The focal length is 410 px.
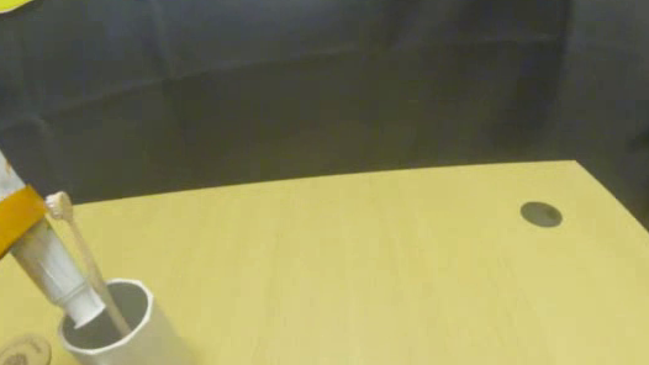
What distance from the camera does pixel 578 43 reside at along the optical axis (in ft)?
1.61

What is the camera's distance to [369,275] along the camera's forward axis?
0.38 metres

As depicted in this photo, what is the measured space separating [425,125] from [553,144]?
22.6 cm

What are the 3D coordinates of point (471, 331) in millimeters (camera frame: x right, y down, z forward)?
(130, 138, 300)

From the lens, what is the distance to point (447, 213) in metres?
0.47

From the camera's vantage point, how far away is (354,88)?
574mm

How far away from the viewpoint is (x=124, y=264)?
0.45m

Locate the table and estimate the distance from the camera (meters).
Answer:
[427, 301], 0.339 meters

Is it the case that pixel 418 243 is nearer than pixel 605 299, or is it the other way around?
pixel 605 299

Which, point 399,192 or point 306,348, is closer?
point 306,348

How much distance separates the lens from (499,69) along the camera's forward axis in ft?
1.76

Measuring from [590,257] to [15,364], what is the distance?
64.4cm

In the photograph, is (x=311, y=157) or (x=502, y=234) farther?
(x=311, y=157)

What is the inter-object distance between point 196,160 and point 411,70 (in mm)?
386

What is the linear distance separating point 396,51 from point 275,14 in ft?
0.60

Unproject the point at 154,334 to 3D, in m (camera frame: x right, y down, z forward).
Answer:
(-0.115, 0.116, 0.233)

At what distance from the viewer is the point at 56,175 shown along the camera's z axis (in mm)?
683

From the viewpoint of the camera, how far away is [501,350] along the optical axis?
0.28 metres
